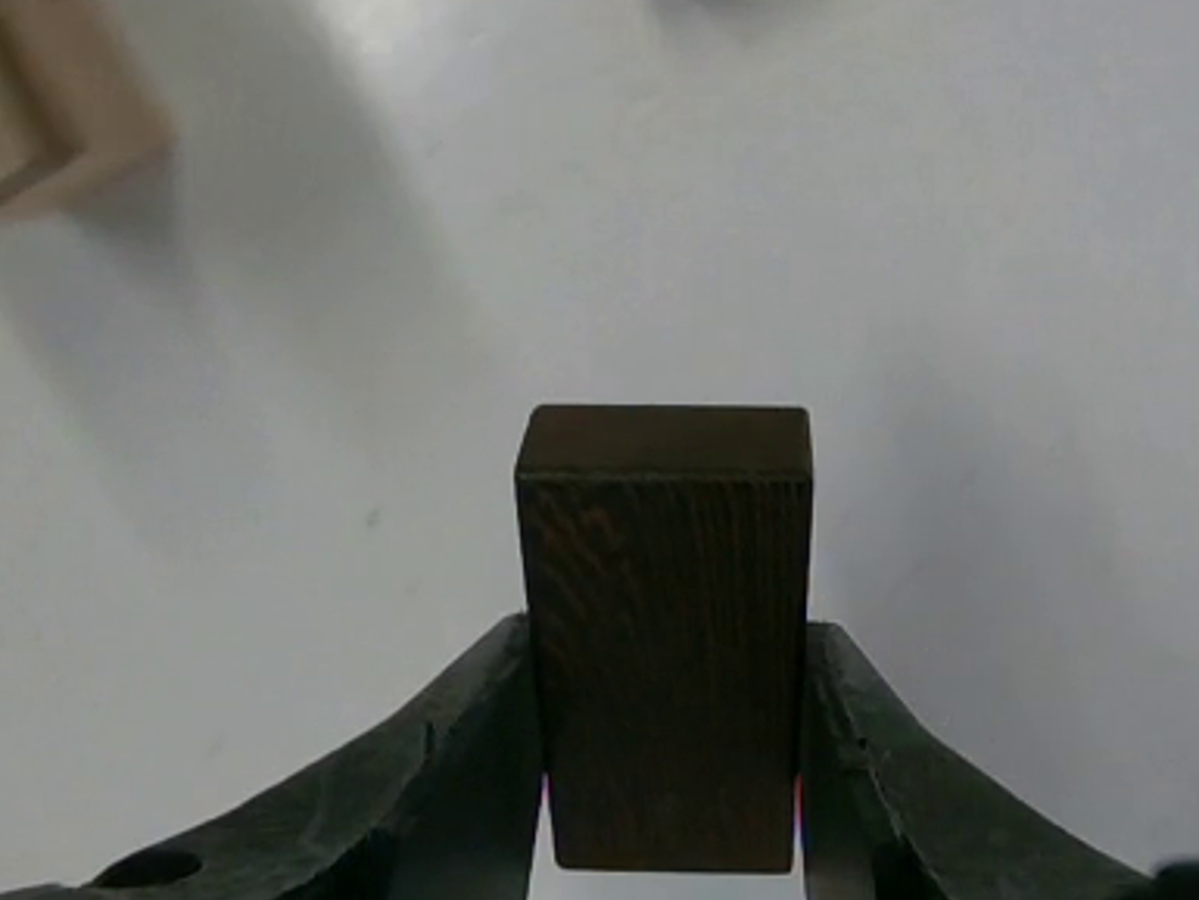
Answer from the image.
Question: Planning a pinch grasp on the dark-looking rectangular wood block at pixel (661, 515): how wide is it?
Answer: Roughly 1.1 inches.

